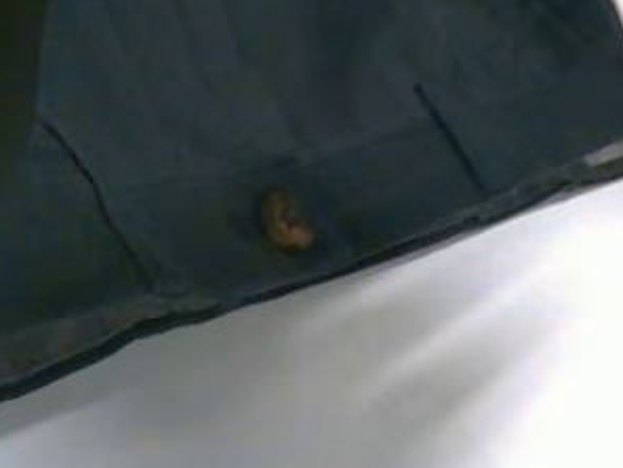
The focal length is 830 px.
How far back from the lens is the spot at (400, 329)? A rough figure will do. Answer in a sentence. From the lens, the spot at (400, 329) is about 258 mm away.
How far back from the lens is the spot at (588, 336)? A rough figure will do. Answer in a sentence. From the lens, the spot at (588, 336) is about 296 mm away.
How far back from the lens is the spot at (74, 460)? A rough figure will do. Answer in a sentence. From the lens, the spot at (74, 460) is about 192 mm away.
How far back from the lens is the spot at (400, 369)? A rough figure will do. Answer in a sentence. From the lens, the spot at (400, 369) is about 248 mm away.
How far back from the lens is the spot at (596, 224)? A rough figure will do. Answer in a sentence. From the lens, the spot at (596, 224) is about 347 mm away.
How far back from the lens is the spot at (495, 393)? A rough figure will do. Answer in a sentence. From the lens, the spot at (495, 393) is about 259 mm away.
